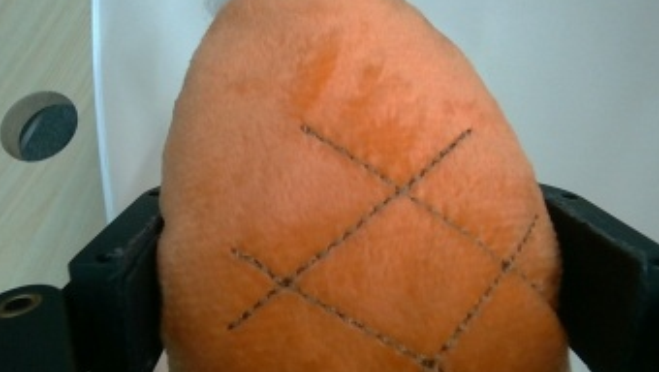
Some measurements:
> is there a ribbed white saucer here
no
> Camera-to-orange plush toy @ (363,237) range? A rough figure will do.
roughly 6 cm
> Determine the distance from the surface at (342,117) to the surface at (627,258). A rough figure will do.
roughly 5 cm
